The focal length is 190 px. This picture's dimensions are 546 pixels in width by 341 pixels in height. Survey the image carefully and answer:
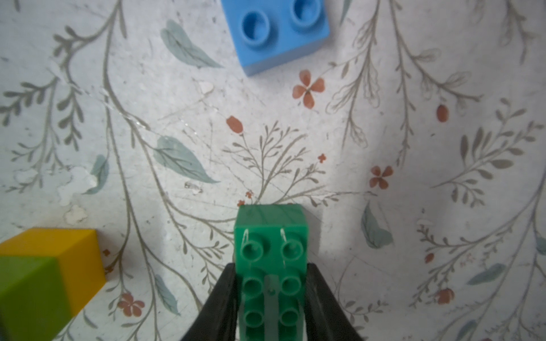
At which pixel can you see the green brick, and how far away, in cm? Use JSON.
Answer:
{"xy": [270, 236], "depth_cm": 7.9}

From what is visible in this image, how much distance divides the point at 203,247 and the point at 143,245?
0.103 ft

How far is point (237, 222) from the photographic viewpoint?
8.1 centimetres

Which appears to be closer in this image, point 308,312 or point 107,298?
point 308,312

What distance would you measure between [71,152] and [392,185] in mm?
156

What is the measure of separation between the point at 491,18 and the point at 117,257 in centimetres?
20.7

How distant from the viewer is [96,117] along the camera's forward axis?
0.280ft

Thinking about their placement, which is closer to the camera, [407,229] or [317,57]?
[317,57]

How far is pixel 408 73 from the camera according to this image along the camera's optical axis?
0.086m

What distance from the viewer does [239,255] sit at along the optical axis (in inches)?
3.11

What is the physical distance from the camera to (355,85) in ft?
0.282

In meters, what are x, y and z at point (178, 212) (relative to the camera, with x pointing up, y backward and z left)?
(-0.022, -0.098, 0.047)

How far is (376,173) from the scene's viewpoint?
9.6cm

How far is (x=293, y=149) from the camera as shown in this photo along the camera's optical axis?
0.092 meters

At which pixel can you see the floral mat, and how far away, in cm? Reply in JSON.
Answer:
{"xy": [177, 118], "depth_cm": 8.7}

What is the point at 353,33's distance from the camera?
0.081 meters

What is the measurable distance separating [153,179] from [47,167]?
48 mm

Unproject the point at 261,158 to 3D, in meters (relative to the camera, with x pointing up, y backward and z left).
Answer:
(0.004, -0.092, 0.004)
